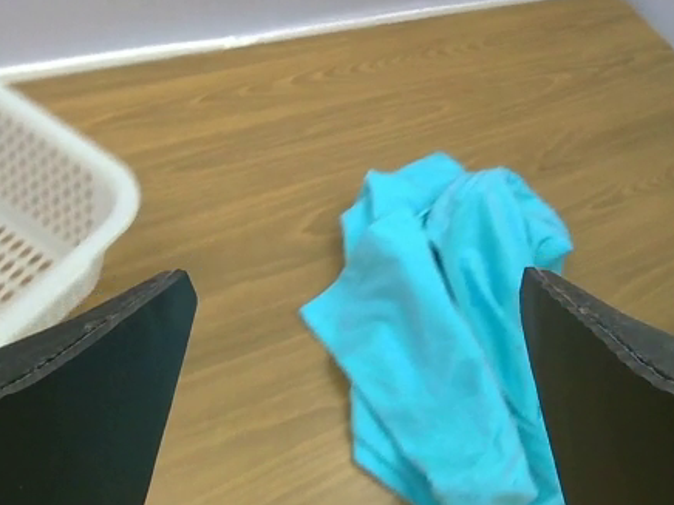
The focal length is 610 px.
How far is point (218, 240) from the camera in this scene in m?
0.49

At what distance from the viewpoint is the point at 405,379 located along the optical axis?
1.355 ft

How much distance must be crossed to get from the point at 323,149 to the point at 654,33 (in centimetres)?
50.2

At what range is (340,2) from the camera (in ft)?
2.15

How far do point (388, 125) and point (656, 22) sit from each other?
46.3cm

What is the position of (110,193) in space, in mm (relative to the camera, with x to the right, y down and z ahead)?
(-141, -37, 387)

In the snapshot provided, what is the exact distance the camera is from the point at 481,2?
0.72 metres

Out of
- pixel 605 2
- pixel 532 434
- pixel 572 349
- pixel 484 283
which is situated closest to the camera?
pixel 572 349

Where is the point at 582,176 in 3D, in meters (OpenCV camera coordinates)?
(0.244, -0.075, 0.583)

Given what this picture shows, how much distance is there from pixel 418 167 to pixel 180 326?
404 mm

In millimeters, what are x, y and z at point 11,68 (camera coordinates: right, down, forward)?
(-300, -171, 568)

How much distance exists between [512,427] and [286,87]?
0.38m

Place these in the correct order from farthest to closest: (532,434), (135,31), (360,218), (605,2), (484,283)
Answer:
(605,2) > (135,31) > (360,218) > (484,283) > (532,434)

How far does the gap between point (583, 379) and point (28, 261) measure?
442 millimetres

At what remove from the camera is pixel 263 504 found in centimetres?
39.2

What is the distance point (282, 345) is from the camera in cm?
45.0

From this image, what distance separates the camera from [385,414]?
41.2cm

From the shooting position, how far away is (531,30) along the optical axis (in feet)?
2.32

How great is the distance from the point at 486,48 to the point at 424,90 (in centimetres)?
11.6

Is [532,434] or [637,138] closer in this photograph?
[532,434]

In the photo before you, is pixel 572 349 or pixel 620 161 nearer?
pixel 572 349

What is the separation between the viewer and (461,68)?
2.127 feet

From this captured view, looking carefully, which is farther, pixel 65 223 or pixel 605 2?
pixel 605 2
